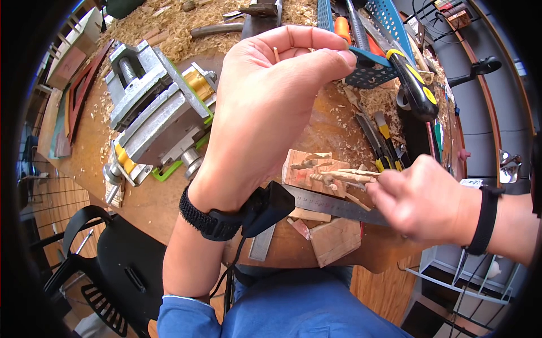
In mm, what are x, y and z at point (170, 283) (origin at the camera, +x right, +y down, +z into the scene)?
(-150, 150, 165)

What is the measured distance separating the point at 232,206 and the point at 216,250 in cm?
10.3

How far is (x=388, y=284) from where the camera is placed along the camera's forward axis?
1341 mm

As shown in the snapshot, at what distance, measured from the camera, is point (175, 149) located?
0.16 m

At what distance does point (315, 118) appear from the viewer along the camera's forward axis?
271 mm

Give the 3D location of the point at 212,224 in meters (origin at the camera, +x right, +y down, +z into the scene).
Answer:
(-0.051, 0.038, 0.120)

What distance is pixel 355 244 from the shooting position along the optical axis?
0.28 metres

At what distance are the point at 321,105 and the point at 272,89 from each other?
231mm

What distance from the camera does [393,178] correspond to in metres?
0.14

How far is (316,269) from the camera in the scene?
0.41 metres

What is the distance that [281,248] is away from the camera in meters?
0.26

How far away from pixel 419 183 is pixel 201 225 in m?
0.18

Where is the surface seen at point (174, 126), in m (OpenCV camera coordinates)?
(-0.116, -0.053, 0.159)

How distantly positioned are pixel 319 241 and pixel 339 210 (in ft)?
0.20

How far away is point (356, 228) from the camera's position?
11.05 inches

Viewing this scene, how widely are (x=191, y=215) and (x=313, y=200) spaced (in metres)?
0.19

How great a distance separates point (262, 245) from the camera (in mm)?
250
